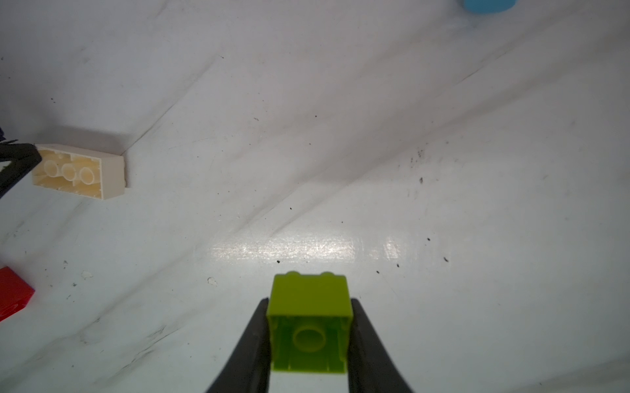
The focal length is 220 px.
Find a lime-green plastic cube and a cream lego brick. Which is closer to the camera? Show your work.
Lime-green plastic cube: at (309, 308), depth ≈ 8.2 cm
Cream lego brick: at (84, 172), depth ≈ 17.2 cm
Depths: 8.2 < 17.2
Answer: lime-green plastic cube
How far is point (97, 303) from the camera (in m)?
0.230
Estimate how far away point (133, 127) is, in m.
0.181
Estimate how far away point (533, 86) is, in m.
0.142
